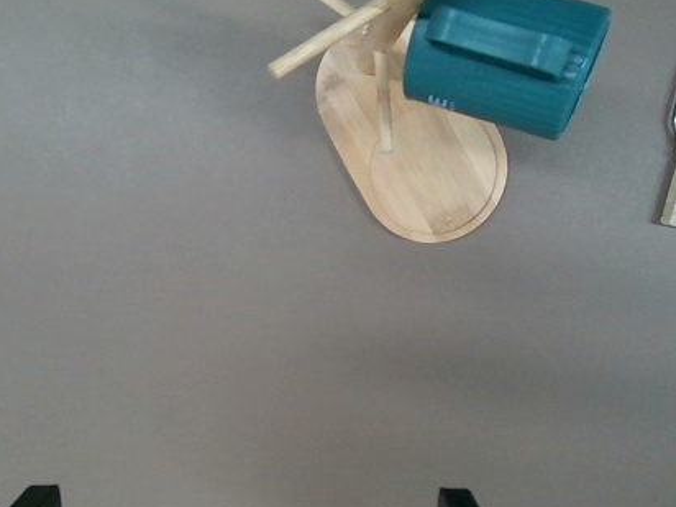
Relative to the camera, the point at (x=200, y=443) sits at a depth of 63.9 cm.
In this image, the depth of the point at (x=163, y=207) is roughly 60.8 cm.
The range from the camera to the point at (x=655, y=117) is 62.2 cm.
